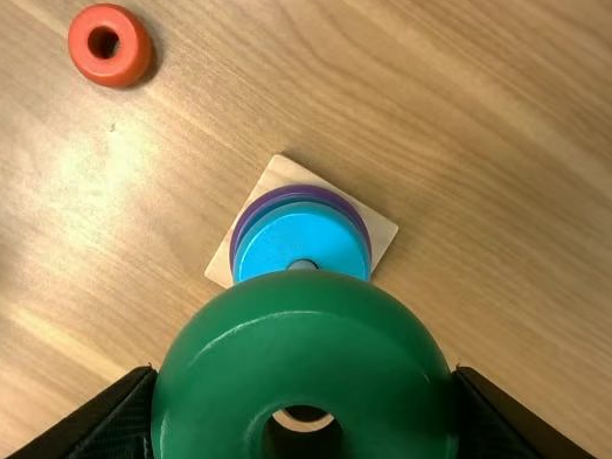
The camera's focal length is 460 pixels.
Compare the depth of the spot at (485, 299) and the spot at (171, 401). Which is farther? The spot at (485, 299).
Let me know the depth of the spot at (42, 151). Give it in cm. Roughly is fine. 27 cm.
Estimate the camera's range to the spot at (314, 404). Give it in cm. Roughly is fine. 8 cm.
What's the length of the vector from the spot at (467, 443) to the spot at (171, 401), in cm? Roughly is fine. 6 cm.
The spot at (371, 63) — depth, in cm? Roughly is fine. 26 cm.
